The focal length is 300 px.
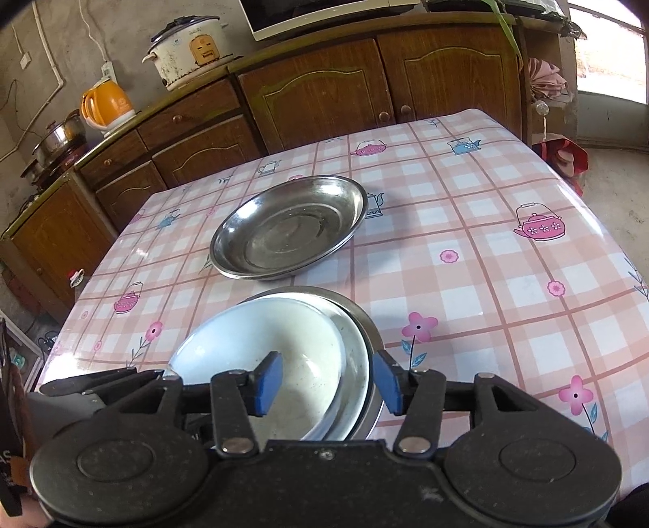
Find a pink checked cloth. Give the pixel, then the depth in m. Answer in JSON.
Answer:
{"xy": [487, 284], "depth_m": 0.253}

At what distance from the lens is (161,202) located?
0.673 m

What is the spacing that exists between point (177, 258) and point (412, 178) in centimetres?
39.0

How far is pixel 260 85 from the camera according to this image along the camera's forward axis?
0.651 m

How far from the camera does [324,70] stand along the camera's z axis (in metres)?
0.613

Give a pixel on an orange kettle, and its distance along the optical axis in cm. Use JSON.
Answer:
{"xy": [108, 104], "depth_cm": 76.6}

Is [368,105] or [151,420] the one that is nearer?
[151,420]

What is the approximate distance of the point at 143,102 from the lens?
107.0 centimetres

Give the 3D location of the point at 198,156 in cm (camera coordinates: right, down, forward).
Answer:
(-38.7, -40.0, 82.0)

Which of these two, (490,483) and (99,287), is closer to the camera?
(490,483)

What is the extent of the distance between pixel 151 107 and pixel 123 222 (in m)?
0.521

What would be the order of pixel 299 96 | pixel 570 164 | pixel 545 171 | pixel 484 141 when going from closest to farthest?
1. pixel 545 171
2. pixel 484 141
3. pixel 299 96
4. pixel 570 164

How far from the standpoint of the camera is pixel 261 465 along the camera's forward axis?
50 mm

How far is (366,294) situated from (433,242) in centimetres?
9.6

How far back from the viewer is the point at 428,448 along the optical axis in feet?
0.178

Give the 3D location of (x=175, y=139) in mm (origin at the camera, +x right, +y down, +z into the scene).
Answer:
(-460, -450, 778)

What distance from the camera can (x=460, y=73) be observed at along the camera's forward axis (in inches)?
22.12

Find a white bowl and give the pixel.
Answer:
[264,345]

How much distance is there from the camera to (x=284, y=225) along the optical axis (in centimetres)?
40.9

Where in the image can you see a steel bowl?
(374, 338)

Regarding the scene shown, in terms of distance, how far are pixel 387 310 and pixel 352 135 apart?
462 mm

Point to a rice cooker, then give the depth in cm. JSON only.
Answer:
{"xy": [187, 49], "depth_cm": 66.5}
